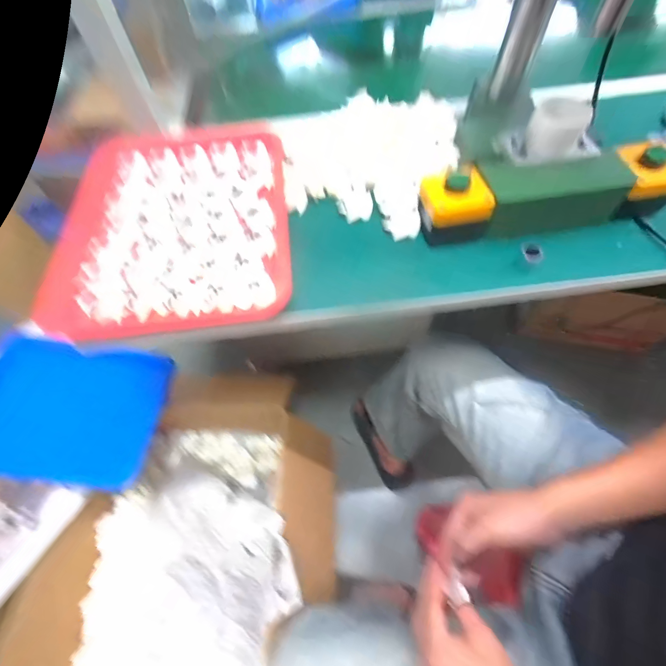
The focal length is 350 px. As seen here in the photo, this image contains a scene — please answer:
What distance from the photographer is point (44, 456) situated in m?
0.739

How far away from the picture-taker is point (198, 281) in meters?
0.397

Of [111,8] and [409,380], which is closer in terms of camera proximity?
[111,8]

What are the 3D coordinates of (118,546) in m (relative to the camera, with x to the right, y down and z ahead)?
(-0.447, 0.444, 0.728)

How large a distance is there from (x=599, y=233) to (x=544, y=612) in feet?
1.439

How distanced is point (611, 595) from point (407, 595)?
0.547 metres

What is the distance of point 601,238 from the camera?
43.1cm

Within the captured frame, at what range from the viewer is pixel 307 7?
780 mm

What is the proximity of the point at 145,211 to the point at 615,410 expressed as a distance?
4.558ft

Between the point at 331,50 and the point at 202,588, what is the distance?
4.018 feet

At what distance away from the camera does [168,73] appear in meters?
0.911

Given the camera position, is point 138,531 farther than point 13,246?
No

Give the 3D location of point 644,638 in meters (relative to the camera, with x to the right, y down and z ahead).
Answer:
(0.298, 0.293, 0.335)

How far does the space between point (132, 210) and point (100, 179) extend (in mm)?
85

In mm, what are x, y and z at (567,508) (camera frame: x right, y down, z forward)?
(234, 176, 350)

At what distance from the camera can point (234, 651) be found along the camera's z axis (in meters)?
0.653

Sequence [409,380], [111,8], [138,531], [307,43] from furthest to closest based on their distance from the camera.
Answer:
[307,43] > [138,531] > [409,380] > [111,8]

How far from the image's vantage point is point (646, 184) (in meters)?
0.390

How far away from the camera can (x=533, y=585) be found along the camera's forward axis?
38.8 centimetres

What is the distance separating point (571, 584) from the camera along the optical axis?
0.373m

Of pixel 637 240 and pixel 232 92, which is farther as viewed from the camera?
pixel 232 92

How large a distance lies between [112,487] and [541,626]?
0.797 m

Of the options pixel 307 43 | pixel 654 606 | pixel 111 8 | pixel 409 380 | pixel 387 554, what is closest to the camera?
pixel 654 606
